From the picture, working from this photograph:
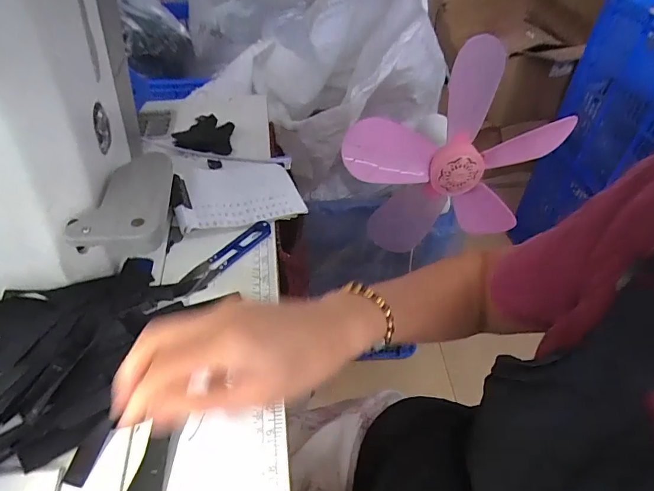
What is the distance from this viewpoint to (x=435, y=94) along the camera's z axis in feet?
2.306

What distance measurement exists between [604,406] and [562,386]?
0.018 meters

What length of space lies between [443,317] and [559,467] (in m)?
0.160

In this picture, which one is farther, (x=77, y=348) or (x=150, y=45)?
(x=150, y=45)

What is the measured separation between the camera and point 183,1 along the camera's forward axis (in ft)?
6.169

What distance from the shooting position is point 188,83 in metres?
1.385

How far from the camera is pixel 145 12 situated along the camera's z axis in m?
1.443

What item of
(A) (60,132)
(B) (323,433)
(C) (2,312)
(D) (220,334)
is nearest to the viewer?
(D) (220,334)

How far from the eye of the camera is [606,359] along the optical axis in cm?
18.7

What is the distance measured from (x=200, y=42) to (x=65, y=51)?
6.111ft

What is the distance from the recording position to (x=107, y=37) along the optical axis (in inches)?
15.15

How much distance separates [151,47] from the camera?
1.344 meters

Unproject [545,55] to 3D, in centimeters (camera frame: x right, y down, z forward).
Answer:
(64.6, -56.2, 123.4)

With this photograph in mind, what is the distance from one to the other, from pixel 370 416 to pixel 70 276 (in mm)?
370

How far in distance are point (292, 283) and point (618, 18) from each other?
0.922 m

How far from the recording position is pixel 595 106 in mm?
1002

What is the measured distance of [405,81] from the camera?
0.602 metres

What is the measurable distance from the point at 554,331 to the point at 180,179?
420mm

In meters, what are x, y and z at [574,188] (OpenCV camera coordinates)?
(0.740, -0.171, 1.248)

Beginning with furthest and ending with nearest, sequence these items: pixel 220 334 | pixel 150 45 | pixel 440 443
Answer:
pixel 150 45 > pixel 440 443 > pixel 220 334

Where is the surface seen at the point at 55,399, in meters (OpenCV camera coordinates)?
(-0.201, 0.114, 0.310)

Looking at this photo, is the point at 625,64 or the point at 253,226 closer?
the point at 253,226

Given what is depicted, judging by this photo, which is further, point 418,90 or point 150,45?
point 150,45
